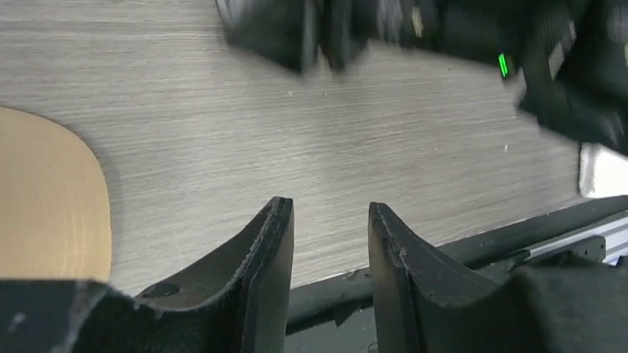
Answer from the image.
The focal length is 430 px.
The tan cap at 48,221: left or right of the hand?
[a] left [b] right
a
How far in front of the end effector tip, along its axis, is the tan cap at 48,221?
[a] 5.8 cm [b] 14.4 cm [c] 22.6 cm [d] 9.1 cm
a
